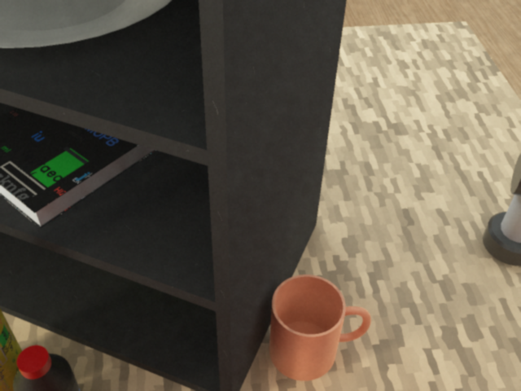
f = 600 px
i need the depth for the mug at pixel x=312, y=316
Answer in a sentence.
The distance between the lens and the mug at pixel x=312, y=316 is 768 mm.

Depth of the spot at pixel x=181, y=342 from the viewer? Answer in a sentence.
The distance between the lens and the spot at pixel x=181, y=342 is 743 mm.

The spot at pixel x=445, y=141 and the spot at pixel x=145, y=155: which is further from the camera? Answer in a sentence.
Of the spot at pixel x=445, y=141 and the spot at pixel x=145, y=155, the more distant from the viewpoint is the spot at pixel x=445, y=141.

